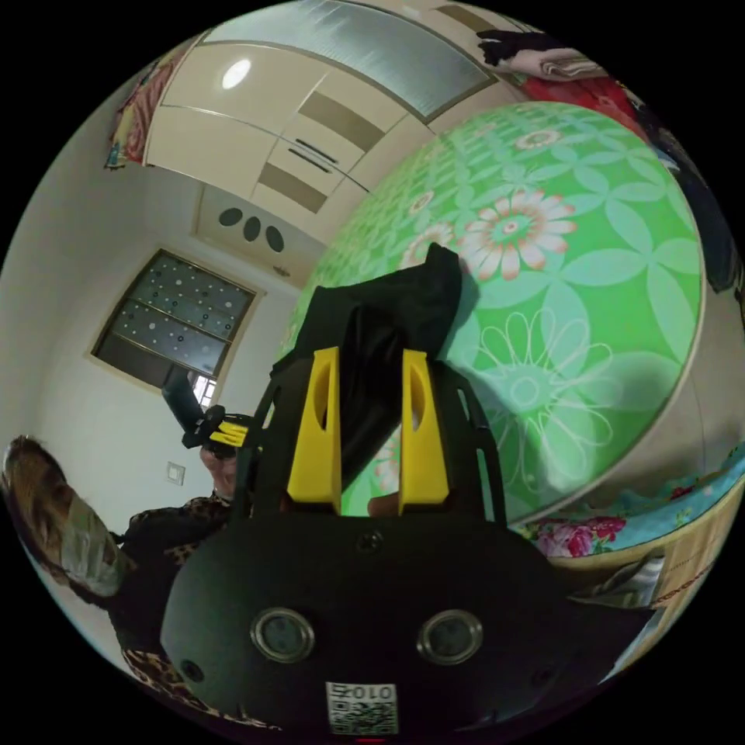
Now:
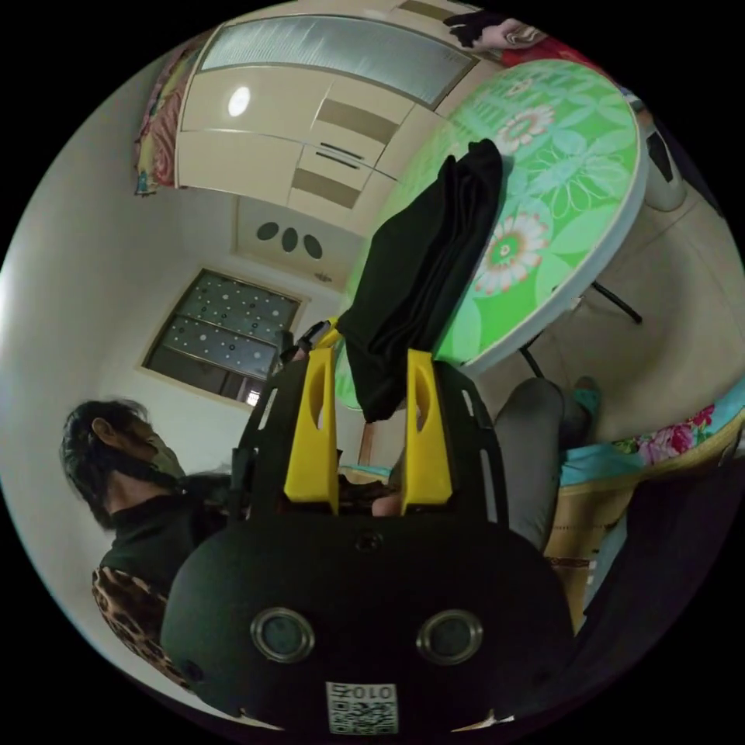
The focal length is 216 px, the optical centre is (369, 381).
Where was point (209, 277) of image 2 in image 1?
[165, 259]
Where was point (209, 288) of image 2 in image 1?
[163, 271]
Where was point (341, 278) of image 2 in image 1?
[301, 276]
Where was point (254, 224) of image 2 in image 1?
[218, 208]
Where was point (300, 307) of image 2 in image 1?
[254, 300]
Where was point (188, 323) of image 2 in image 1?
[138, 309]
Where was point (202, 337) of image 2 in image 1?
[152, 326]
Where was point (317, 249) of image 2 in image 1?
[278, 242]
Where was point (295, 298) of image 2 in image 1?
[250, 290]
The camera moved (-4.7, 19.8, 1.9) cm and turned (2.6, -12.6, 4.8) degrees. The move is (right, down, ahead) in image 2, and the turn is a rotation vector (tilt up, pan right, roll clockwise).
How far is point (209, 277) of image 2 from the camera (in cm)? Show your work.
Match in image 1: (165, 259)
Lens distortion: too large to triangulate
Estimated depth ≈ 244.5 cm
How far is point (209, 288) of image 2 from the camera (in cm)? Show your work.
Match in image 1: (163, 271)
Lens distortion: too large to triangulate
Estimated depth ≈ 242.3 cm
